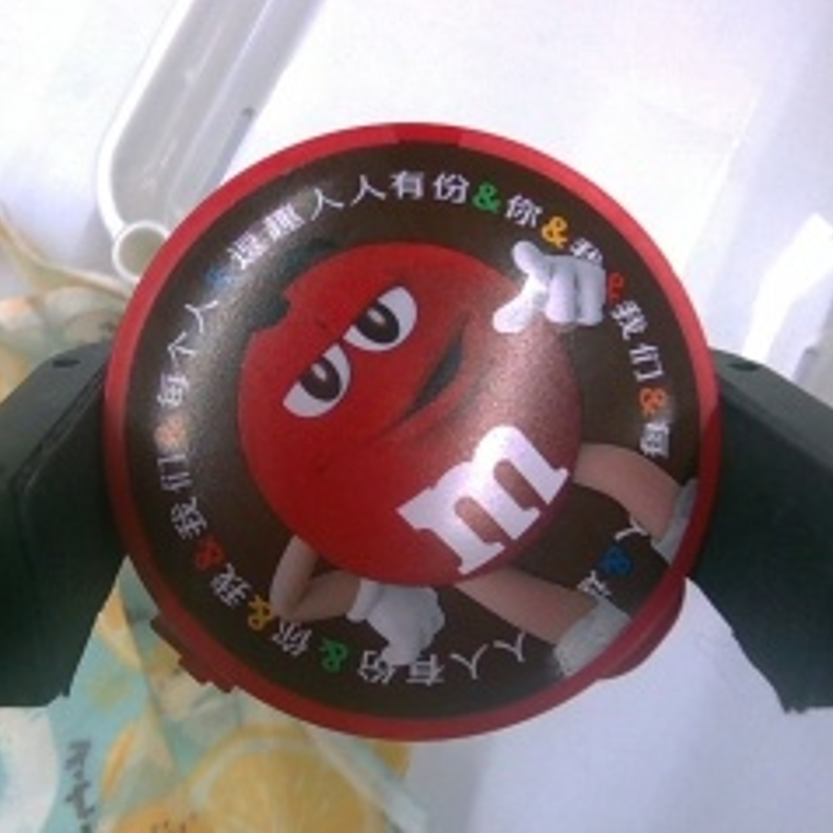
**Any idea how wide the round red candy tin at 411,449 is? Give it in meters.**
0.069 meters

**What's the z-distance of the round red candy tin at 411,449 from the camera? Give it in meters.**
0.086 meters

